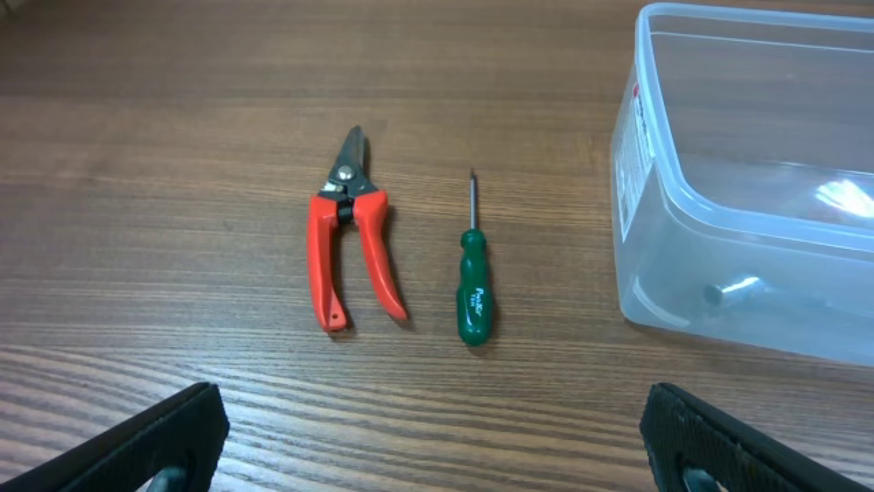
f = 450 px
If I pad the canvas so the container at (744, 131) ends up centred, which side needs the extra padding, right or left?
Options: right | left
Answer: right
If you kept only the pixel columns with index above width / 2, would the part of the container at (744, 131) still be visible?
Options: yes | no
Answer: yes
